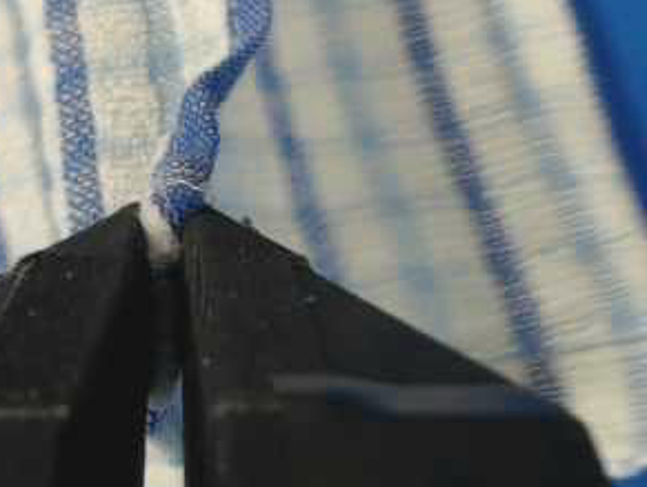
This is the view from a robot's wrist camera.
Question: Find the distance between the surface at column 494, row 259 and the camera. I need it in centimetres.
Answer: It's 22.9cm away.

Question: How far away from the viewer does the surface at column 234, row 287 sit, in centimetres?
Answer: The surface at column 234, row 287 sits about 11.9cm away.

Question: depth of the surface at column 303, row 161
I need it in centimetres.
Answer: 23.7cm.

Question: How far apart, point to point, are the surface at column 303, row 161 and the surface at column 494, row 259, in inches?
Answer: About 1.4in apart.

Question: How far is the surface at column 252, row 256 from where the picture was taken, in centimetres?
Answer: That's 13.1cm.

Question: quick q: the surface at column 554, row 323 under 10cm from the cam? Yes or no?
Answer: No.

